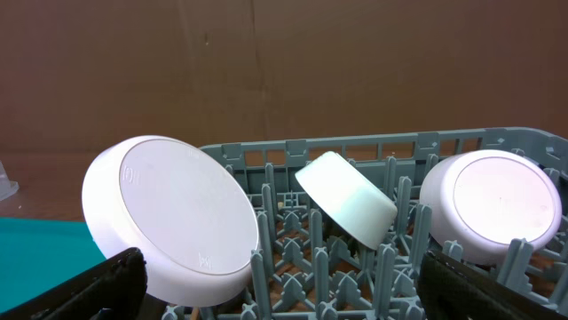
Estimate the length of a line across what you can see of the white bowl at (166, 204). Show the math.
True size ≈ 16.9 cm
Edge pixels: (98, 155), (247, 282)
Size in pixels = √((247 − 98)² + (282 − 155)²) = 196 px
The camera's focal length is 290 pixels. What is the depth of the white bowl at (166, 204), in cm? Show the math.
Distance from the camera = focal length × true size ÷ size in pixels = 290 × 16.9 ÷ 196 = 25.0 cm
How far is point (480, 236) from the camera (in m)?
0.254
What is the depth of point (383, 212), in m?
0.272
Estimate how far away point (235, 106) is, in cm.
61.5
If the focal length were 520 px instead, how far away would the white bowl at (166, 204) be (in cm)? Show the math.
Distance from the camera = focal length × true size ÷ size in pixels = 520 × 16.9 ÷ 196 = 44.8 cm
